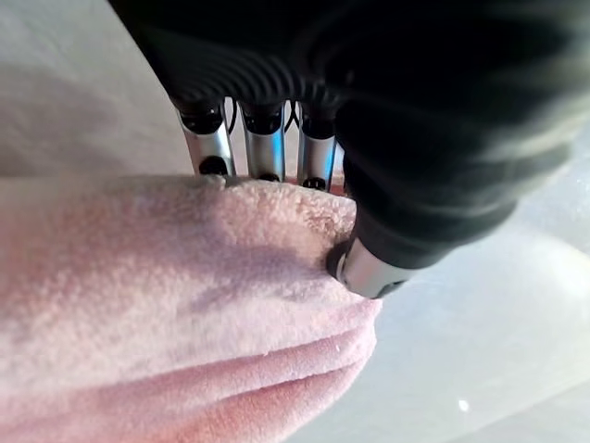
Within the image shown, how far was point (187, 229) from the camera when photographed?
0.454 ft

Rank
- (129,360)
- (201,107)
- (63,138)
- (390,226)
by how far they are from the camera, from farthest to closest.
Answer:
(63,138) > (129,360) > (201,107) > (390,226)

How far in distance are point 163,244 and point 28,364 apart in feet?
0.237

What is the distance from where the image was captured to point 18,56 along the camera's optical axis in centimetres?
15.1

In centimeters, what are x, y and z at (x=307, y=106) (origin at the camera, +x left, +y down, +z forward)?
(-0.5, -4.5, 11.8)

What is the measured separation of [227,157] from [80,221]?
6.8 cm

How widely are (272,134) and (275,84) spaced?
0.223ft

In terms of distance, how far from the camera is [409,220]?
7.4cm

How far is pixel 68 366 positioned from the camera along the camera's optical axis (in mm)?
129

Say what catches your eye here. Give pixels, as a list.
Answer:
- towel [165,296]

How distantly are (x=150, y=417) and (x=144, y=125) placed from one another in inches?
6.55

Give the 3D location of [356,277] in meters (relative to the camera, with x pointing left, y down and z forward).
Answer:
(-0.026, 0.024, 0.121)

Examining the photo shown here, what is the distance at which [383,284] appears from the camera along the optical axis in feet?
0.384

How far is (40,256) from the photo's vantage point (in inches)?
4.64

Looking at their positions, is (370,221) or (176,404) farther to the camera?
(176,404)

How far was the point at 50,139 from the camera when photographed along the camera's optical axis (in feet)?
0.564

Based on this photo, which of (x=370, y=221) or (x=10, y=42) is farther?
(x=10, y=42)

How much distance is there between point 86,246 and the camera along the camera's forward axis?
0.124 meters
